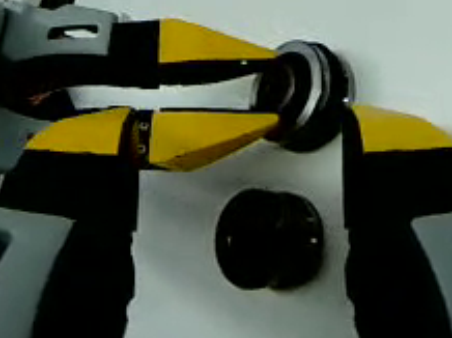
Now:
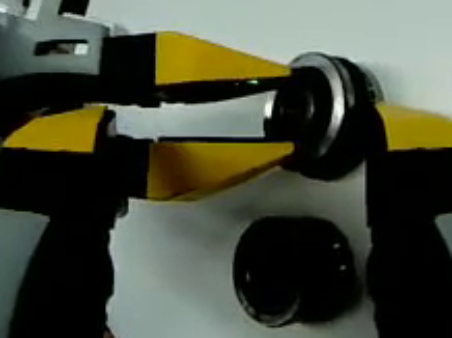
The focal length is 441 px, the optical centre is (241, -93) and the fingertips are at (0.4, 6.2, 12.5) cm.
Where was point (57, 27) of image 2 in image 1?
[69, 14]
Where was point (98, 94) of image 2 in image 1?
[105, 74]
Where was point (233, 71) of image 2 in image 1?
[226, 53]
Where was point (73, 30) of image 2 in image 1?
[84, 16]
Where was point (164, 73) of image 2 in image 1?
[166, 54]
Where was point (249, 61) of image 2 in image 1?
[241, 45]
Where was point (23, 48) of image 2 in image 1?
[38, 33]
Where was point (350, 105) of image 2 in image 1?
[326, 86]
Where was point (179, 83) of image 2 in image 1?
[178, 63]
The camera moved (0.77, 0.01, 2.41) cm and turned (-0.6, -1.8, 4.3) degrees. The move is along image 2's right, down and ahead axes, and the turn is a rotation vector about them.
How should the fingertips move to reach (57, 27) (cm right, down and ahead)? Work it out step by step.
Same point in image 1: (69, 14)
Lens distortion: too large to triangulate
Estimated depth ≈ 16.3 cm
Right of the camera ≈ -7.5 cm
Down from the camera ≈ 4.9 cm
Offset = (right, down, depth) − fingertips = (-7.5, 4.9, 16.3) − (0.4, 6.2, 12.5) = (-7.9, -1.3, 3.8) cm
Would the fingertips close on that exact spot? no
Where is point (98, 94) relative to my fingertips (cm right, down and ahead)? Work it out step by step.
Same point in image 1: (105, 74)
Lens distortion: too large to triangulate
Estimated depth ≈ 14.8 cm
Right of the camera ≈ -5.3 cm
Down from the camera ≈ 7.0 cm
Offset = (right, down, depth) − fingertips = (-5.3, 7.0, 14.8) − (0.4, 6.2, 12.5) = (-5.7, 0.8, 2.3) cm
Would the fingertips close on that exact spot? no
